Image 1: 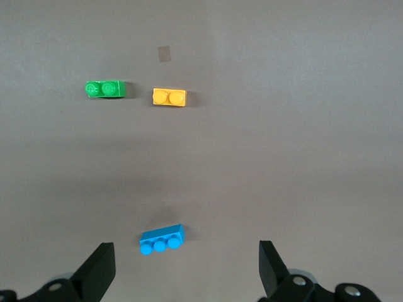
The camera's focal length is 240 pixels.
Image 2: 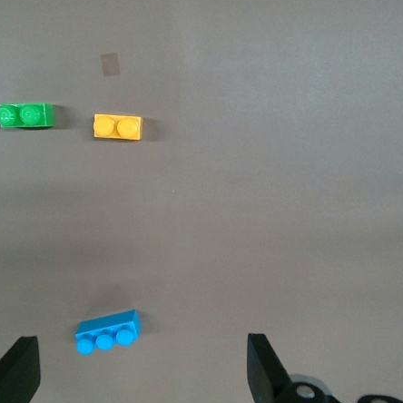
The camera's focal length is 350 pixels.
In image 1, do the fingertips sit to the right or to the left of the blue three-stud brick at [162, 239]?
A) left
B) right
B

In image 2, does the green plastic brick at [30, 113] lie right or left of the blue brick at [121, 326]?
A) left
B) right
A

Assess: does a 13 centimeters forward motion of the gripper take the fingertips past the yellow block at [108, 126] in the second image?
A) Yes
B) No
B

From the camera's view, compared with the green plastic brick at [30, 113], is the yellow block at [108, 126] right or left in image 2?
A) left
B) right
B

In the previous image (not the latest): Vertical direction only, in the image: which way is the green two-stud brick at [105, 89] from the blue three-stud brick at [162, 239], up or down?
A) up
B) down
A

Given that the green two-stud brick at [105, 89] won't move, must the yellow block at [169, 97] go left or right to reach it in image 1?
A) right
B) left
B

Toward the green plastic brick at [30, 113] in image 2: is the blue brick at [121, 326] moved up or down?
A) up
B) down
A

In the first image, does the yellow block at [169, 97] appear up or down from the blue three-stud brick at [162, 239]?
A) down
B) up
B

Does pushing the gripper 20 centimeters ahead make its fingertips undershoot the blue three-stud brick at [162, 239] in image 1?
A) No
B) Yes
B

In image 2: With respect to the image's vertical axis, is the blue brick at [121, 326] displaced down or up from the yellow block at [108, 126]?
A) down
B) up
A

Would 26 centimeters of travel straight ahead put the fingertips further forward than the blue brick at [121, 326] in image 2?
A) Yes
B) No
B

